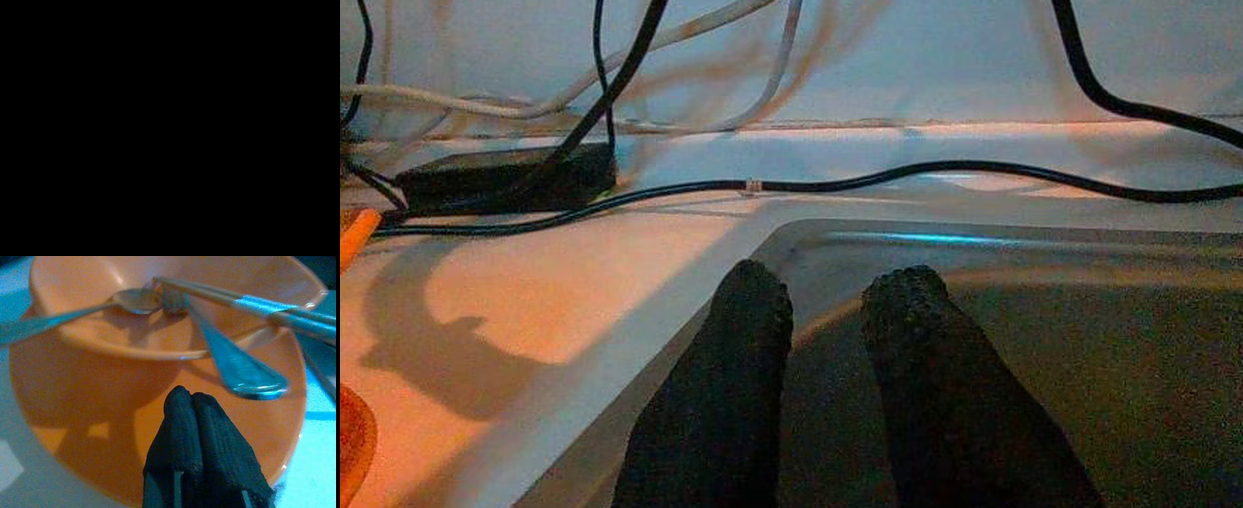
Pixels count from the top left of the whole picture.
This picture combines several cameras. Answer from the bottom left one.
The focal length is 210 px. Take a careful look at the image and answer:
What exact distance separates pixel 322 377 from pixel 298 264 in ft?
0.329

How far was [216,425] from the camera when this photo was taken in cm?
6.8

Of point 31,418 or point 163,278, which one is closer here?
point 31,418

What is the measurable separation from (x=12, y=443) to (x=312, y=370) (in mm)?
242

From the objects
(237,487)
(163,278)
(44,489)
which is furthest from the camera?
(163,278)

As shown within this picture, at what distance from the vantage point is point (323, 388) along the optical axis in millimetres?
180

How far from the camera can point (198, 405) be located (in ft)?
0.259

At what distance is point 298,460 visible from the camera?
0.141 metres

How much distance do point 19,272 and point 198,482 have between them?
0.304 m

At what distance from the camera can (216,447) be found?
0.062 meters

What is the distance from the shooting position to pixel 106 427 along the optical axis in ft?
0.426

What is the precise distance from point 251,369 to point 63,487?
0.385 ft

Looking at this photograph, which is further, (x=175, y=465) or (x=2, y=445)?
(x=2, y=445)

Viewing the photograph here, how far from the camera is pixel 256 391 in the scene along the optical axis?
0.077 m

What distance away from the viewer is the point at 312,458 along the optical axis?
143 millimetres

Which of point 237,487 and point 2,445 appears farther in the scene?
point 2,445

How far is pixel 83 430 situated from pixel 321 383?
19.6cm

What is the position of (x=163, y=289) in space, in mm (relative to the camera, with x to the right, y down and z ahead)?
(-3, -79, 177)

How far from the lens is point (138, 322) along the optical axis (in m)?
0.168

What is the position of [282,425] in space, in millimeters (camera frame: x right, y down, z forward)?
(73, 27, 134)

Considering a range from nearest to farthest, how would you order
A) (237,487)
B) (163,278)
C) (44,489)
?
(237,487) < (44,489) < (163,278)

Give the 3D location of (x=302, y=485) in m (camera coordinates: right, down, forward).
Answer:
(0.086, 0.065, 0.133)

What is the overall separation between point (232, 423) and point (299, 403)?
95 mm
